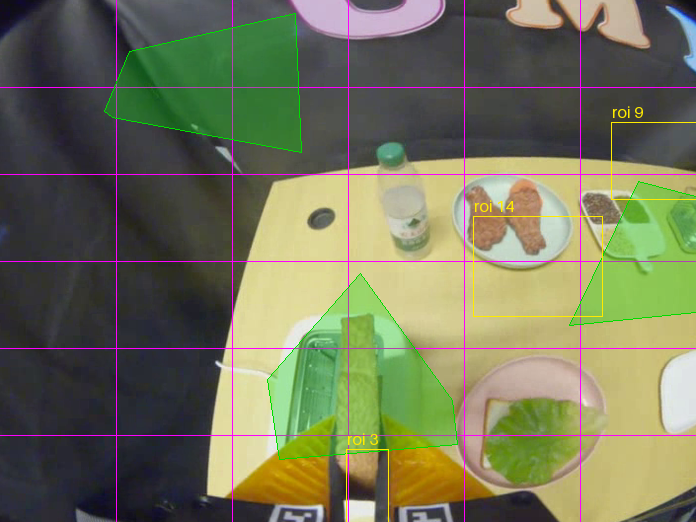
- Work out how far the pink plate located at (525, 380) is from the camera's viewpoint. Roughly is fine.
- 349 millimetres
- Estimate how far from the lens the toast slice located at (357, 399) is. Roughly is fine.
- 113 millimetres
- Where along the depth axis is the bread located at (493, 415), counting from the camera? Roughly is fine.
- 328 millimetres
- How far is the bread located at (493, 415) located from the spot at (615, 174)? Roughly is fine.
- 630 millimetres
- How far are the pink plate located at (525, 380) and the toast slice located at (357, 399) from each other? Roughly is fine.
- 348 millimetres
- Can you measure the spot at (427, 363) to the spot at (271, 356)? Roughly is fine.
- 252 millimetres
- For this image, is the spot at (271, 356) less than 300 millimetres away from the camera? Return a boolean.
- false
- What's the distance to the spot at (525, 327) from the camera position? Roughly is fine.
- 405 millimetres
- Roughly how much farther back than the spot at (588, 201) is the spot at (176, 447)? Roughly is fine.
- 82 millimetres
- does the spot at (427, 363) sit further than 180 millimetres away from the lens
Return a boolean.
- true
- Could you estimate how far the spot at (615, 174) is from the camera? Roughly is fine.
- 503 millimetres
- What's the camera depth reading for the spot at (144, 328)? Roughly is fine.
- 573 millimetres
